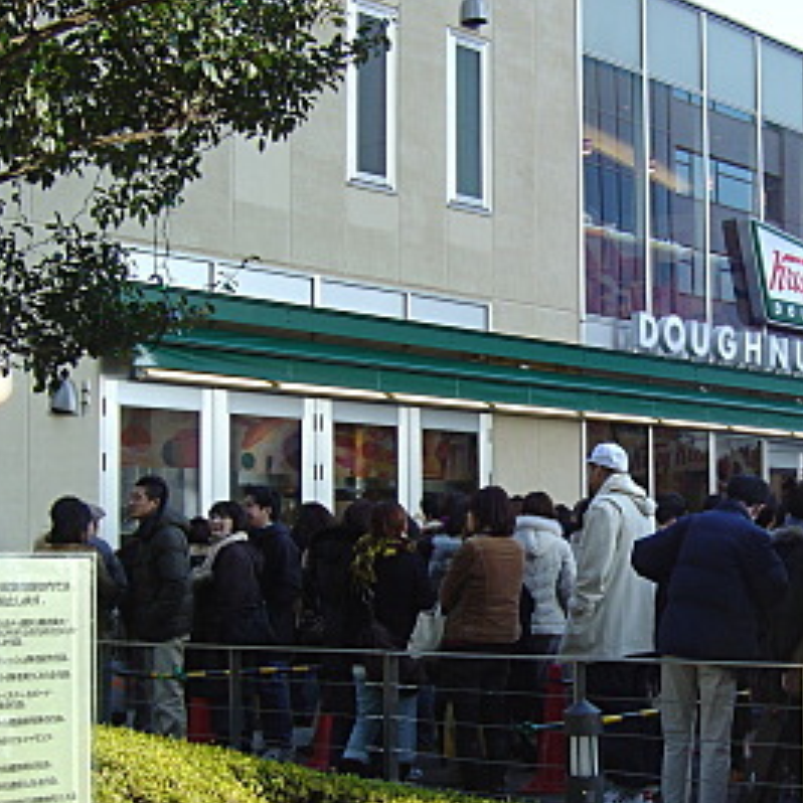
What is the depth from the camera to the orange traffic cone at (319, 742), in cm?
1030.5
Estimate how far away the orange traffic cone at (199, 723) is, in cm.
1070.3
